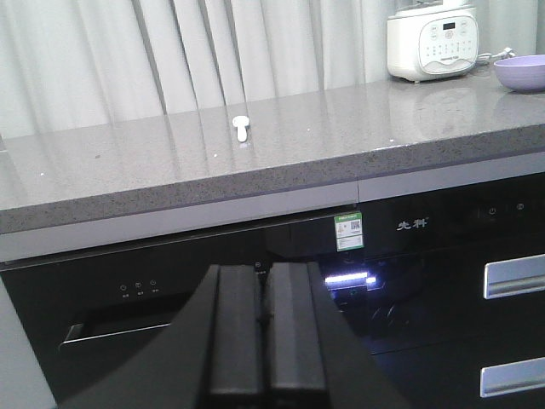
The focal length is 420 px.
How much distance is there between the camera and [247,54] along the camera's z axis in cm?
120.3

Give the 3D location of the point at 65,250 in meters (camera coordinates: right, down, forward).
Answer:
(-0.317, 0.101, 0.681)

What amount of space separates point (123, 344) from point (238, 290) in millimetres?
722

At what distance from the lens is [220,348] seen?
0.084m

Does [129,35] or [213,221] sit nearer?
[213,221]

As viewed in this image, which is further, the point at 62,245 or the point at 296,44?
the point at 296,44

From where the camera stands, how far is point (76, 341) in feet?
2.373

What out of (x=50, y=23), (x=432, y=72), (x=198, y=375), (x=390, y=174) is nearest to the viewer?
(x=198, y=375)

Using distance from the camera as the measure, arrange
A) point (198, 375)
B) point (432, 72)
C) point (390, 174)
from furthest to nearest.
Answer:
1. point (432, 72)
2. point (390, 174)
3. point (198, 375)

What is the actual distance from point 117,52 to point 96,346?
815 millimetres

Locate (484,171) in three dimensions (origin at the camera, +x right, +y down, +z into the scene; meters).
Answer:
(0.359, -0.025, 0.685)

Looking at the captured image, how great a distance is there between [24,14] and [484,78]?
1196 mm

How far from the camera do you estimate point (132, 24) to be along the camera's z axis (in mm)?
1170

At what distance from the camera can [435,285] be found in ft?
2.487

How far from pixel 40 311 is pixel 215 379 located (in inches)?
29.35

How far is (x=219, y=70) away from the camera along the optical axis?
4.026 ft

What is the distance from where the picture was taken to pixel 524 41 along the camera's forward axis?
1.231m

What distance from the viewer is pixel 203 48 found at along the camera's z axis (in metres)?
1.191

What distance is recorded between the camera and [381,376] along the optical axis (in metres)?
0.073

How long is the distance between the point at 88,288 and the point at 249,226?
28.3 cm

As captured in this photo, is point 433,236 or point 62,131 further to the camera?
point 62,131

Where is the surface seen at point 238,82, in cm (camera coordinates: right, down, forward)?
(-6.9, -30.7, 123.2)

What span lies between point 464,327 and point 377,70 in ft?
2.459
